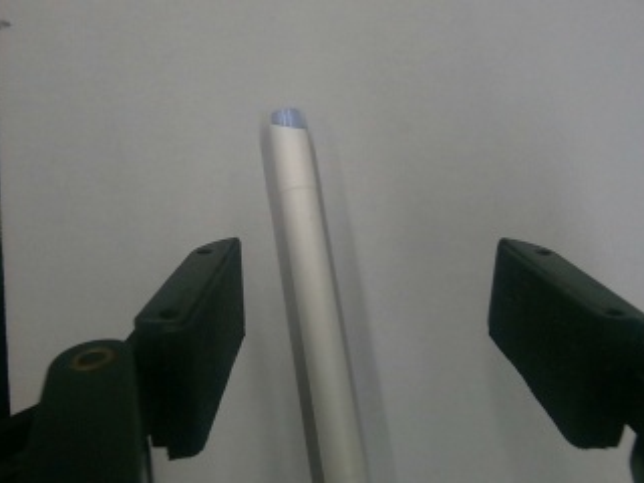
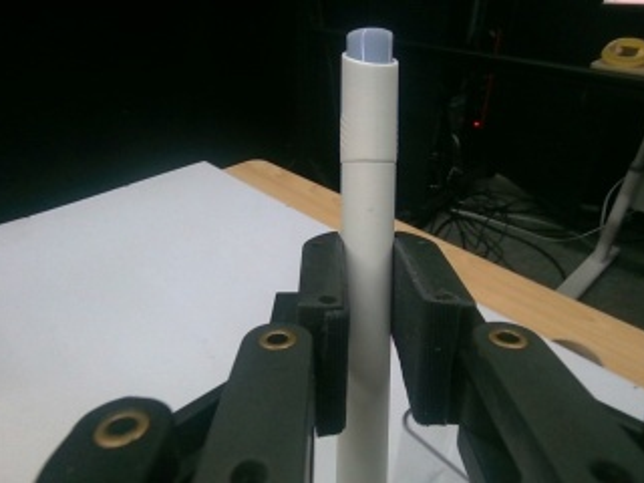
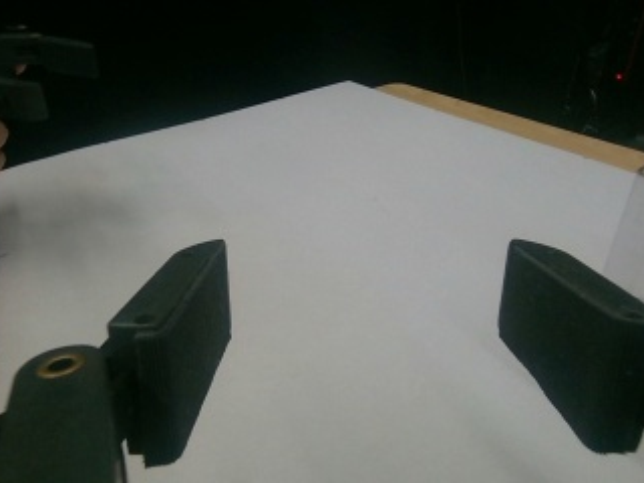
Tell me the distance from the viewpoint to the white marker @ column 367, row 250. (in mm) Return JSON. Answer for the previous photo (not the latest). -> {"estimate_mm": 86}
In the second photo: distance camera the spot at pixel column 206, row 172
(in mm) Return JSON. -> {"estimate_mm": 652}
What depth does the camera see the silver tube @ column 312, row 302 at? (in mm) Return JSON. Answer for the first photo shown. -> {"estimate_mm": 146}
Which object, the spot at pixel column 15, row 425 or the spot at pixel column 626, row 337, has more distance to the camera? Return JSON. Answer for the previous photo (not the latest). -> {"estimate": "spot at pixel column 626, row 337"}
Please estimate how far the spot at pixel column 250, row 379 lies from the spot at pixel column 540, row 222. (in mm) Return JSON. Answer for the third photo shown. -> {"estimate_mm": 249}
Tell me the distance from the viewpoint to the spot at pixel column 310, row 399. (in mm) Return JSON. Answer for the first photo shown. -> {"estimate_mm": 144}
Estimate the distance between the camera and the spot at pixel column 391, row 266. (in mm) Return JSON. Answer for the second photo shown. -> {"estimate_mm": 90}
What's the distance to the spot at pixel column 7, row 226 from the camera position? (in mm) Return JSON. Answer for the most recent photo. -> {"estimate_mm": 388}
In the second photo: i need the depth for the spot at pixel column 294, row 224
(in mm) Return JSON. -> {"estimate_mm": 522}
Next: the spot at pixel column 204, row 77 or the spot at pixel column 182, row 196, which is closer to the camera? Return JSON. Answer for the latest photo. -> {"estimate": "spot at pixel column 182, row 196"}
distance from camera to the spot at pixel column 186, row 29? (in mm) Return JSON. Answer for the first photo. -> {"estimate_mm": 160}
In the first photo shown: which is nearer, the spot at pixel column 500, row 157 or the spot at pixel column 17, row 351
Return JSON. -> {"estimate": "spot at pixel column 17, row 351"}
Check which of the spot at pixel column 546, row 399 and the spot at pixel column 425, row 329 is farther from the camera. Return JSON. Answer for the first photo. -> {"estimate": "spot at pixel column 425, row 329"}
